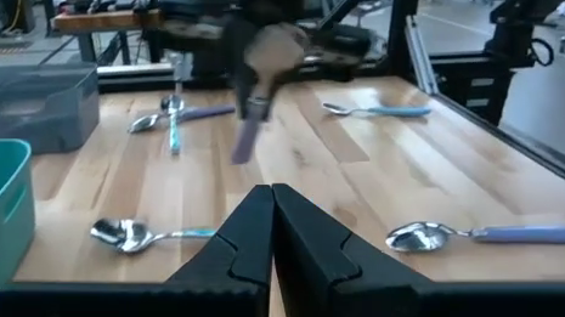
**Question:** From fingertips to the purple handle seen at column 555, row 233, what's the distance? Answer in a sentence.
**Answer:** The gap between the jaw tips and the purple handle seen at column 555, row 233 is about 348 mm.

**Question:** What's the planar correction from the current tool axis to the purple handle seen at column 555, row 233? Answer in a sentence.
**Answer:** To line the gripper up with the purple handle seen at column 555, row 233 in its own frame, it should move 259 mm right and 137 mm down.

